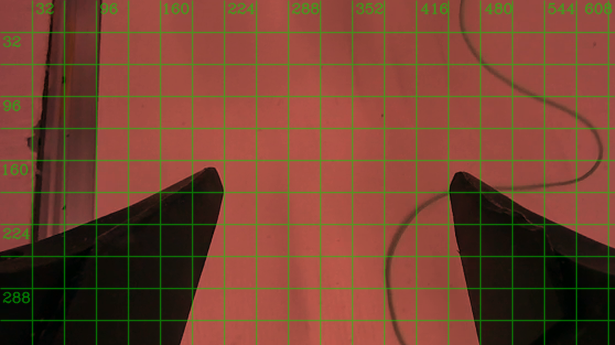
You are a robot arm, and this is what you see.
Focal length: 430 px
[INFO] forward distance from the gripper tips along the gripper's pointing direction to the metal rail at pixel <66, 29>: 9.4 inches
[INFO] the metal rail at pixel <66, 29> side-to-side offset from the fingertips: Left by 10.1 inches
